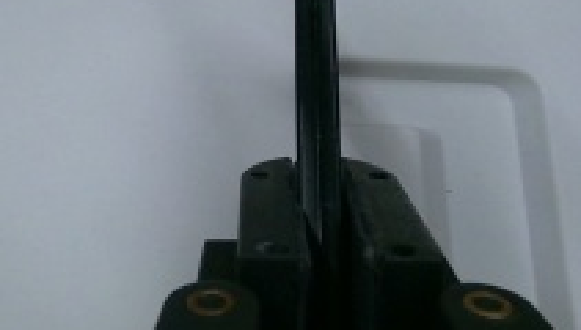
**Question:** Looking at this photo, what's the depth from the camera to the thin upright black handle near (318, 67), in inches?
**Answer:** 3.9 in

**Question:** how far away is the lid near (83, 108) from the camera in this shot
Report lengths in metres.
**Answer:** 0.129 m

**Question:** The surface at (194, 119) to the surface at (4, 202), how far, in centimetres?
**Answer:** 4.4 cm

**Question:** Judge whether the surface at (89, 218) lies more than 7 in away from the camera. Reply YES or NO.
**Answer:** NO

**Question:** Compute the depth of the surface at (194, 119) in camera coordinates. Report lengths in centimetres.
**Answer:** 13.3 cm

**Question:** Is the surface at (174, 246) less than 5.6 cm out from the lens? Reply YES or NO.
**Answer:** NO

